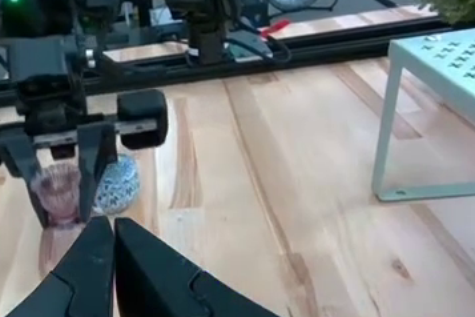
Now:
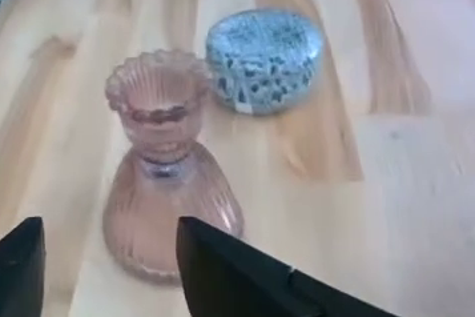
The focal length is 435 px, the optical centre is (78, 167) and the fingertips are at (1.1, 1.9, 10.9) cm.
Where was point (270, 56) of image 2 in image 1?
[105, 180]
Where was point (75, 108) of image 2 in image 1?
[1, 217]
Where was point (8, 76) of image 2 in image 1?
out of view
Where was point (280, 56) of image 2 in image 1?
[109, 179]
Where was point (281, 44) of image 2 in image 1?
[112, 173]
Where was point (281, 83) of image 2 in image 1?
[113, 194]
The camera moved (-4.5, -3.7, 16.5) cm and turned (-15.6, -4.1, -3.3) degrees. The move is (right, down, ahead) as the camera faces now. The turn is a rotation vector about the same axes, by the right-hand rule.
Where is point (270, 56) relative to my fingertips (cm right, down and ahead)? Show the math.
In image 1: (105, 180)
Lens distortion: small
With the camera's turn undone = (105, 180) rotated by (15.6, 4.1, 3.3) degrees = (141, 62)
Shift in x = 141 - 270 = -129 px
Pixels from centre = 141 - 78 = 63 px
Depth = (focal length · move right - pixels from centre · move ahead) / shift = (435 · (-4.5) - 63 · 16.5) / (-129) = (-1957.5 - 1039.5) / (-129) = -2997 / (-129) = 23.2 cm
Right of the camera = (x - centre x) · depth / focal length = (270 - 78) · 23.2 / 435 = 10.2 cm
Down from the camera = (y - centre y) · depth / focal length = (56 - 167) · 23.2 / 435 = -5.9 cm
From the fingertips = (right, down, depth) - fingertips = (10.2, -5.9, 23.2) - (1.1, 1.9, 10.9) = (9.1, -7.8, 12.3) cm
If I closed now, would that point be between the fingertips? no
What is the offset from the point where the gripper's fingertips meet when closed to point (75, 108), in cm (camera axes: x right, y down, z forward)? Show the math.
In image 1: (1, 217)
Lens distortion: small
With the camera's turn undone = (1, 217) rotated by (15.6, 4.1, 3.3) degrees = (33, 94)
Shift in x = 33 - 75 = -42 px
Pixels from centre = 33 - 78 = -45 px
Depth = (focal length · move right - pixels from centre · move ahead) / shift = (435 · (-4.5) - (-45) · 16.5) / (-42) = (-1957.5 - (-742.5)) / (-42) = -1215 / (-42) = 28.9 cm
Right of the camera = (x - centre x) · depth / focal length = (75 - 78) · 28.9 / 435 = -0.2 cm
Down from the camera = (y - centre y) · depth / focal length = (108 - 167) · 28.9 / 435 = -3.9 cm
From the fingertips = (right, down, depth) - fingertips = (-0.2, -3.9, 28.9) - (1.1, 1.9, 10.9) = (-1.3, -5.8, 18.0) cm
If I closed now, would that point be between the fingertips? no
